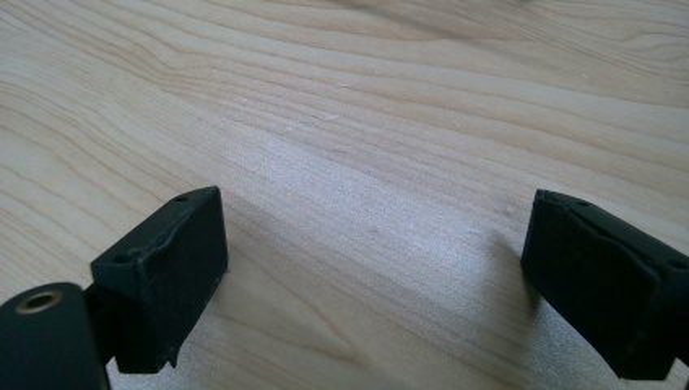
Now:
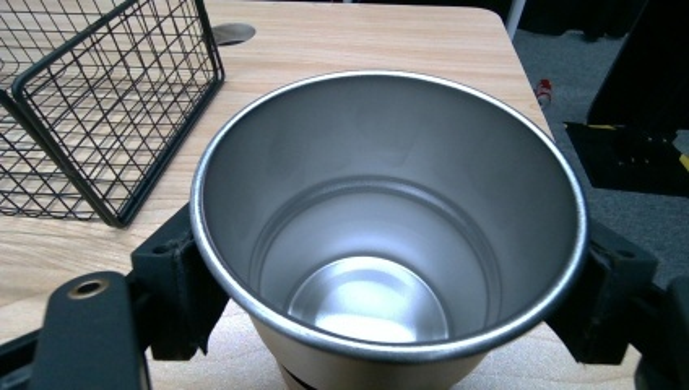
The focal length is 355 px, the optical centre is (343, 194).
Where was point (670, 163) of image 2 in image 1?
out of view
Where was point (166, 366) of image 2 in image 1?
[630, 136]
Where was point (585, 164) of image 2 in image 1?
out of view
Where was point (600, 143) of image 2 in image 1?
out of view
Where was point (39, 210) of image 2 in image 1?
out of view
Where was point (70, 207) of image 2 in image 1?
out of view
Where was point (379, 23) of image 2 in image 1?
out of view
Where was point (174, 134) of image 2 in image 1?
out of view
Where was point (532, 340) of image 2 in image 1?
out of view
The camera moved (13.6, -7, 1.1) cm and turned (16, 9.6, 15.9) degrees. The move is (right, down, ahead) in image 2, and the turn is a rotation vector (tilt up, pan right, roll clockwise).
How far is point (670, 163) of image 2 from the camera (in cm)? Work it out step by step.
In image 1: out of view, so can't triangulate
Estimated depth ≈ 103.2 cm
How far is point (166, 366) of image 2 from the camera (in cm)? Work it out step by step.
In image 1: (630, 136)
Lens distortion: small
Without the rotation = (630, 136) rotated by (-16, -9.6, -15.9) degrees = (526, 177)
Disparity in x = 526 - 166 = 360 px
Pixels from centre = 526 - 343 = 183 px
Depth = (focal length · move right - pixels from centre · move ahead) / disparity = (355 · 13.6 - 183 · 1.1) / 360 = (4828 - 201.3) / 360 = 4626.7 / 360 = 12.9 cm
